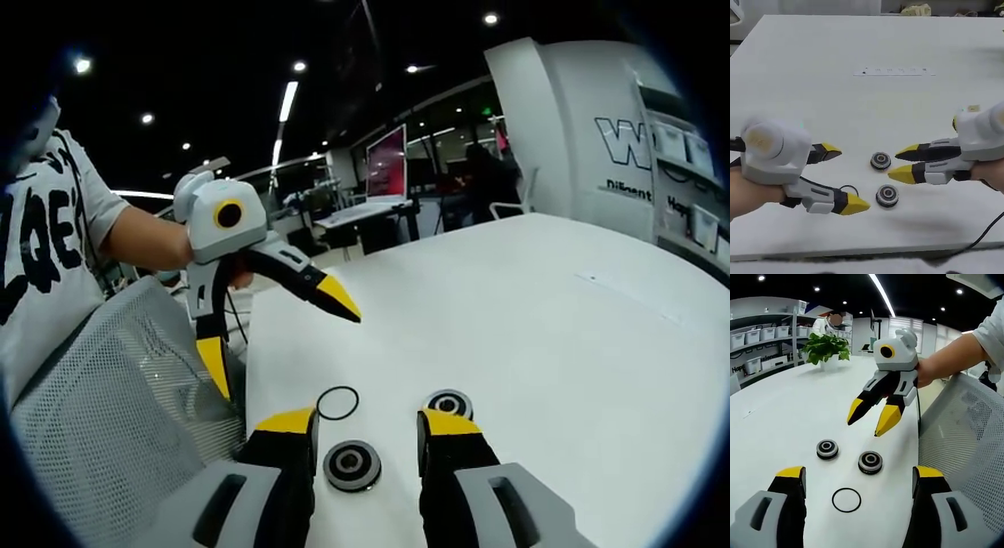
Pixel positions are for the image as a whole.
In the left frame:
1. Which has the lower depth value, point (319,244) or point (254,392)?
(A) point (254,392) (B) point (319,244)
(A) point (254,392)
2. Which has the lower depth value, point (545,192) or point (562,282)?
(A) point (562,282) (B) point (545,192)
(A) point (562,282)
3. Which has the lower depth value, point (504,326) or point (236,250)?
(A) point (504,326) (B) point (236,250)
(B) point (236,250)
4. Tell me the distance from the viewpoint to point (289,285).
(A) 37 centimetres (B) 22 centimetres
(B) 22 centimetres
